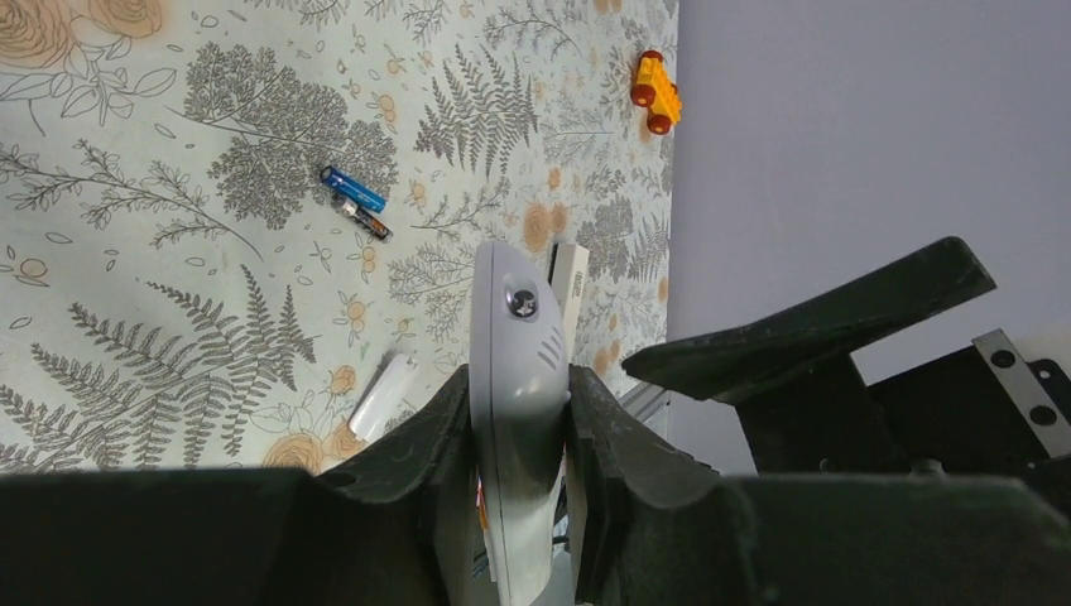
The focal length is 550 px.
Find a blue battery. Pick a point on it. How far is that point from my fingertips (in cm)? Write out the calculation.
Where the fingertips would meet: at (530, 377), depth ≈ 14.9 cm
Blue battery: at (336, 179), depth ≈ 30.8 cm
Ahead = object depth - fingertip depth = 30.8 - 14.9 = 15.9 cm
Right of the fingertips ≈ -11.3 cm
Down from the fingertips ≈ -9.2 cm
Distance = √(ahead² + right² + down²) = √(15.9² + (-11.3)² + (-9.2)²) = 21.6 cm
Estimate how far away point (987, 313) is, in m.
0.65
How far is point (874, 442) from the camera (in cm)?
19.1
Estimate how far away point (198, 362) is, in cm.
26.3
